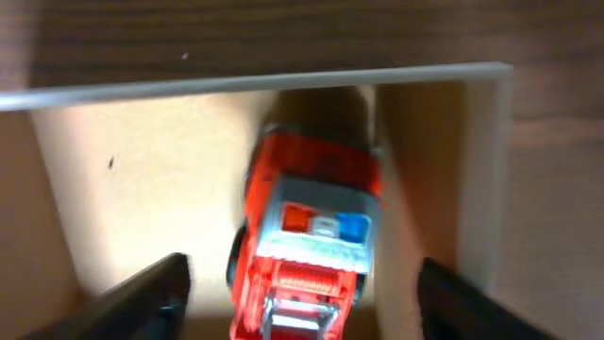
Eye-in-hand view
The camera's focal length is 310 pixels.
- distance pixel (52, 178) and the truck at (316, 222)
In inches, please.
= 6.3
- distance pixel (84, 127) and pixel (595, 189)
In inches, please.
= 11.4
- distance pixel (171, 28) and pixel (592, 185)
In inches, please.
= 9.8
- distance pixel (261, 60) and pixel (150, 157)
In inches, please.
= 3.2
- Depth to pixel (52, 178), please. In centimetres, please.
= 17.0
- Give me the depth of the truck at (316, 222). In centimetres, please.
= 10.3
